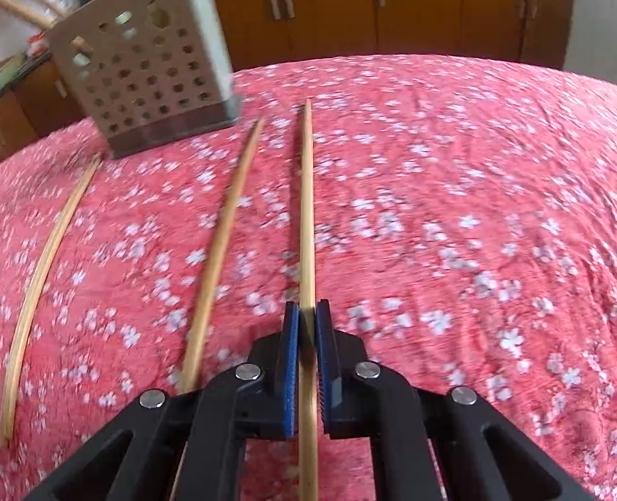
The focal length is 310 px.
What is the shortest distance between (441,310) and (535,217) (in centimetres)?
8.5

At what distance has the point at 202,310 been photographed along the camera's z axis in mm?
134

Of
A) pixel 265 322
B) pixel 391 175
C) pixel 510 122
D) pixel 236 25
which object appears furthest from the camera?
pixel 236 25

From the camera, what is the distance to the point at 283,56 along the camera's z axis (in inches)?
43.87

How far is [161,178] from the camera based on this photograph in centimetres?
20.3

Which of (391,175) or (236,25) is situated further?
(236,25)

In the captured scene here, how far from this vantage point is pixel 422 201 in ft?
0.52

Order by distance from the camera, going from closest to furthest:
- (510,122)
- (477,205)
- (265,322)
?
(265,322) < (477,205) < (510,122)

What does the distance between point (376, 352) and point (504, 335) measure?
0.06 metres

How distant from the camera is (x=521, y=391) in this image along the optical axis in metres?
0.09

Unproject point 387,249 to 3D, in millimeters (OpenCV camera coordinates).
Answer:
(37, 0, 144)

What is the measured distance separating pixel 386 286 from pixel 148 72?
21.4 cm

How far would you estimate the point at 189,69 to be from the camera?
0.18m

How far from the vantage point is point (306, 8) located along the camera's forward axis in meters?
0.94

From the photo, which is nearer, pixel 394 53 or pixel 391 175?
pixel 391 175

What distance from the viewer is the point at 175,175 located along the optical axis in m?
0.20

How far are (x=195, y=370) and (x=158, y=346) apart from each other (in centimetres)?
2.5

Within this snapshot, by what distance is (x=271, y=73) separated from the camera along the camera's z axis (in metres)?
0.28

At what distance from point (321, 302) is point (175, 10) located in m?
0.20

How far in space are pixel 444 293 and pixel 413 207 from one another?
0.05 meters

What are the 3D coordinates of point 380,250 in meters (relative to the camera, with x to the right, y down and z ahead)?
(0.034, 0.000, 0.144)

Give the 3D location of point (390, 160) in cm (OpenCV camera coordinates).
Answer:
(5.0, -5.5, 18.0)

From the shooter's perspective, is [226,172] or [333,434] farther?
[226,172]
